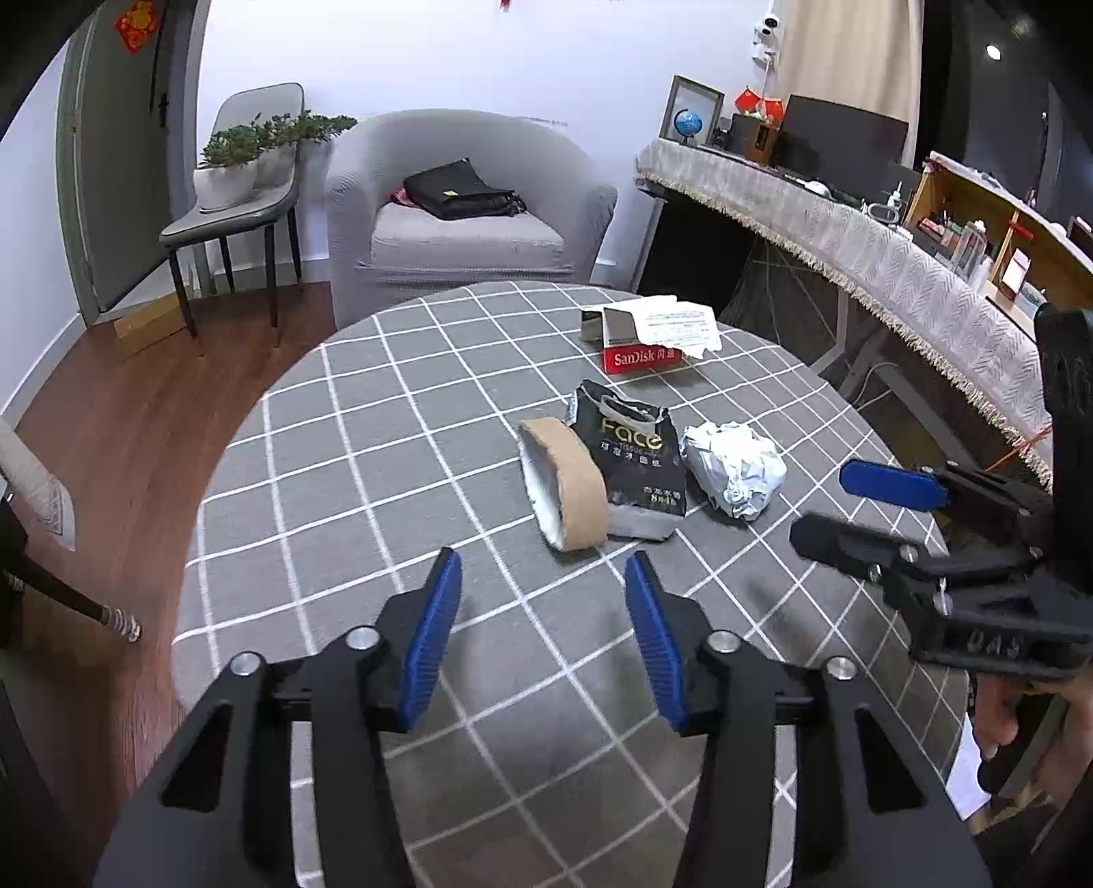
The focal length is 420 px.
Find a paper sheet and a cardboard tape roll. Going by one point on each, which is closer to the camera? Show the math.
Paper sheet: pixel (642, 356), depth: about 27.9 cm
Cardboard tape roll: pixel (563, 485), depth: about 15.4 cm
Depths: 15.4 < 27.9
Closer: cardboard tape roll
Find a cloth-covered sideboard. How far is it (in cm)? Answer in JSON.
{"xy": [853, 239], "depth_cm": 63.4}
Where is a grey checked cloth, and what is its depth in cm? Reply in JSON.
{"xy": [356, 437], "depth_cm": 19.3}
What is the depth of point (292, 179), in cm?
94.7
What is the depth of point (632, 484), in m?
0.17
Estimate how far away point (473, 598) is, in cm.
14.9
